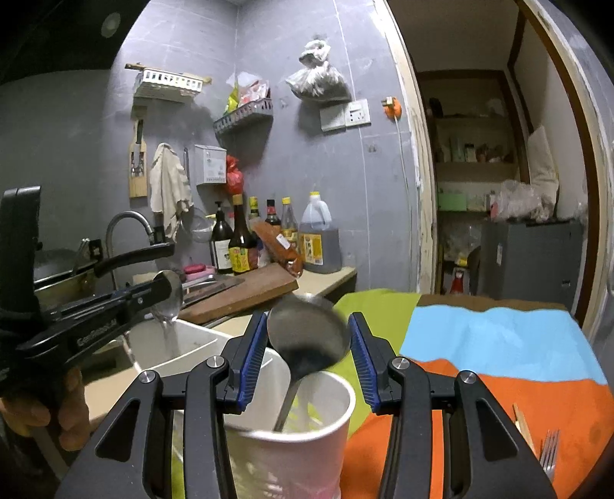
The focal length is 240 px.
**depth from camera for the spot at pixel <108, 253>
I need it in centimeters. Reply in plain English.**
That's 45.9 centimeters.

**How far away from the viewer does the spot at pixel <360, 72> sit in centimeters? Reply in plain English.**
Roughly 58.8 centimeters from the viewpoint.

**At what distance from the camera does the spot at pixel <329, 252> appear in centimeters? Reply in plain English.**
70.9 centimeters.

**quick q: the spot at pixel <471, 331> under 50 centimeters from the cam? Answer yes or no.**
yes

